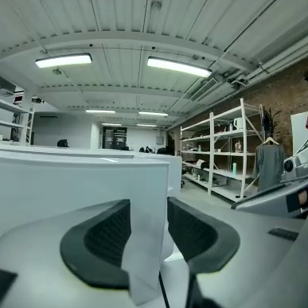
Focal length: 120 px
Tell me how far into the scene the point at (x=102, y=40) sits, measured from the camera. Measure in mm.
I'd say 1282 mm.
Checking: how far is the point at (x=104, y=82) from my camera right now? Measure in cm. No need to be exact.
Roughly 293 cm.
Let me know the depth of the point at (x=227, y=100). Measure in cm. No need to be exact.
That's 299 cm.
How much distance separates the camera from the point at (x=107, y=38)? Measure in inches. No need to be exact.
Maybe 50 in.
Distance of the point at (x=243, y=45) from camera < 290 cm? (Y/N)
Y
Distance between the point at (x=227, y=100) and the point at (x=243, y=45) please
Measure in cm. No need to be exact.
~172 cm
